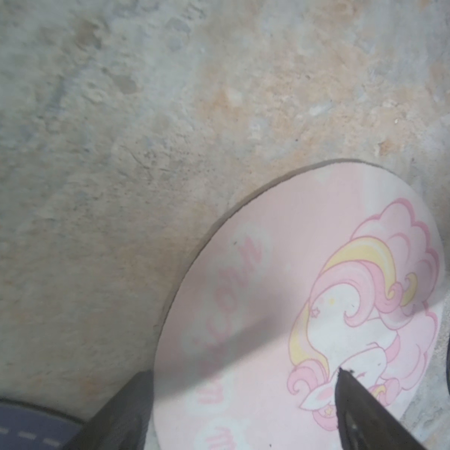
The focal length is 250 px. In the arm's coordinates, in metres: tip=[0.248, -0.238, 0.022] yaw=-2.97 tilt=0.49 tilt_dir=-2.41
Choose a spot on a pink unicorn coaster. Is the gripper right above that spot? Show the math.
Pink unicorn coaster: pixel (303, 296)
Where the gripper would land: (236, 353)
Gap right in the image ≈ 0.033 m
Gap up in the image ≈ 0.019 m
Image right, in the arm's axes = (cos(yaw), sin(yaw)) = (cos(-2.97), sin(-2.97)) = (-0.985, -0.171)
Image up, in the arm's axes = (-sin(yaw), cos(yaw)) = (0.171, -0.985)
Move = gap right * image right + gap up * image up = 0.033 * (-0.985, -0.171) + 0.019 * (0.171, -0.985) = (-0.029, -0.024) m
Goal = tip + move = (0.248, -0.238) + (-0.029, -0.024) = (0.219, -0.262) m
Length of the move = sqrt((-0.029)^2 + (-0.024)^2) = 0.038 m
Lined up (within 0.02 m)? 0.038 >= 0.02, so no
